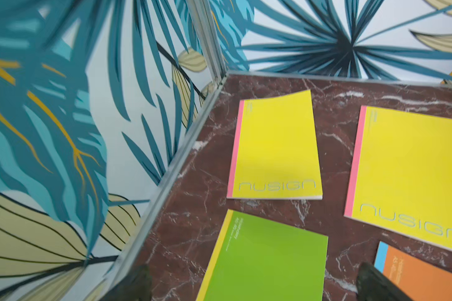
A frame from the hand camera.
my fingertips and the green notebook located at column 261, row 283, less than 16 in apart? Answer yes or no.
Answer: yes
